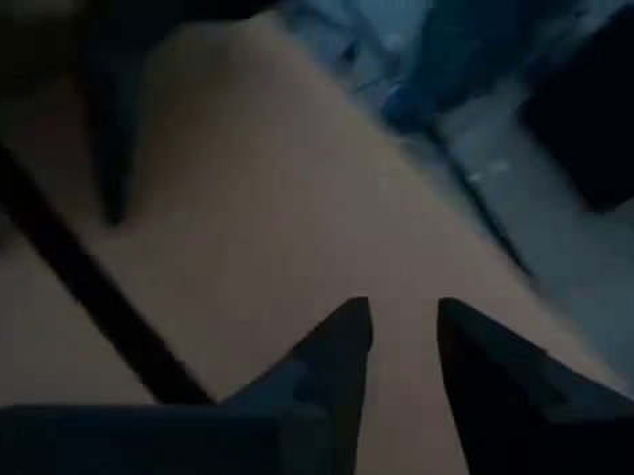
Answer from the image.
How far away does the point at [11, 368] sit from the point where this was shot (cm)? Digits only.

16.5

So how far away from us is the point at [211, 252] in this picture (cm)? Digits only.

19.9

Which one is closer up, the point at [418, 322] or the point at [312, 371]?

point at [312, 371]

Which object has the greater depth, the point at [308, 81] or the point at [90, 78]?

point at [308, 81]

distance camera the point at [367, 152]
(Unit: cm) Digits only.

24.4

Distance, the point at [11, 368] to the point at [312, 371] (cm)? Digits only.

15.0

